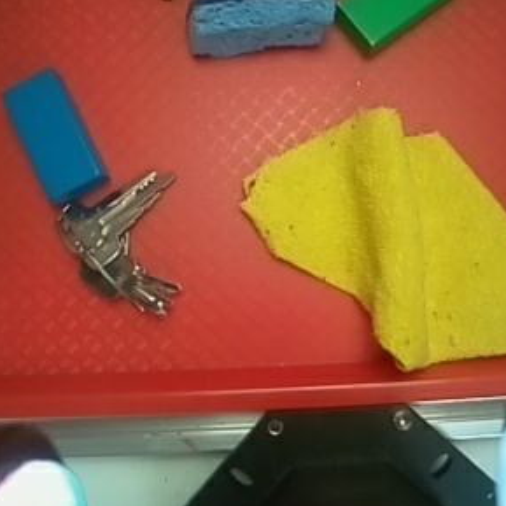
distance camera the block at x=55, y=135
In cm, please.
approximately 27.6 cm
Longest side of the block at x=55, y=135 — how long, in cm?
approximately 6.4 cm
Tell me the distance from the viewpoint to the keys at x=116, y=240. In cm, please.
approximately 27.8 cm
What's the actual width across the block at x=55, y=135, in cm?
approximately 3.2 cm
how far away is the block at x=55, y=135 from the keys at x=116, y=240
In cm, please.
approximately 5.9 cm
